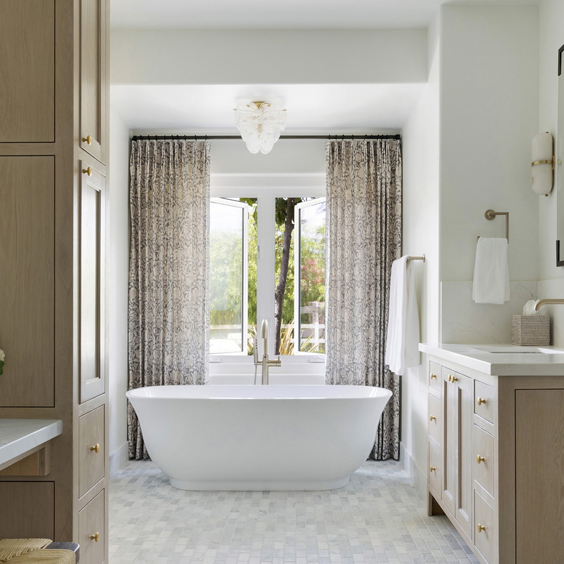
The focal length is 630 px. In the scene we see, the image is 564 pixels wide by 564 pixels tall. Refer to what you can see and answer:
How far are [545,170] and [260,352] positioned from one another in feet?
7.80

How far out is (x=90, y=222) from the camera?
7.37 ft

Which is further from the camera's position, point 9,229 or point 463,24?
point 463,24

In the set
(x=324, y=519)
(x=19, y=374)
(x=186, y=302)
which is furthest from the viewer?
(x=186, y=302)

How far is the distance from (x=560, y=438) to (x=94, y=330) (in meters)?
1.70

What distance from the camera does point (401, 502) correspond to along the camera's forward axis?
366cm

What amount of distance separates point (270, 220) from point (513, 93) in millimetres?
2007

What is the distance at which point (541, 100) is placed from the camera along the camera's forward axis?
354cm

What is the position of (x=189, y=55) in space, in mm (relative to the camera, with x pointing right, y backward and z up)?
(-563, -3857, 1369)

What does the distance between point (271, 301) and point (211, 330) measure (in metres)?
0.52

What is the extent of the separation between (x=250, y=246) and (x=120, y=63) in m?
1.71

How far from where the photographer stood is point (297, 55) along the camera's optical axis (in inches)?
152

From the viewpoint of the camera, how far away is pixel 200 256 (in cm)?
466

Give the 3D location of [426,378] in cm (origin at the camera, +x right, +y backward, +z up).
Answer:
(86, -382, -58)

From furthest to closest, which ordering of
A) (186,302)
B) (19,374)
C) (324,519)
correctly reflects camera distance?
(186,302), (324,519), (19,374)

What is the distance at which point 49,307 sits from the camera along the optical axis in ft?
6.63

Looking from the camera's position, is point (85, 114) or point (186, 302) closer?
point (85, 114)

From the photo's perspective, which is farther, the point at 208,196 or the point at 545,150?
the point at 208,196

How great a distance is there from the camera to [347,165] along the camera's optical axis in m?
4.76

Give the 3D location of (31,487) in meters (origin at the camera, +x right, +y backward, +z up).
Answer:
(-0.81, -1.98, -0.67)

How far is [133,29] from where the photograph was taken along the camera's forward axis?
12.6 feet

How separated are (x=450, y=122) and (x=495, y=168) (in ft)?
1.16

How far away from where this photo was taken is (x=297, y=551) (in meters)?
2.88
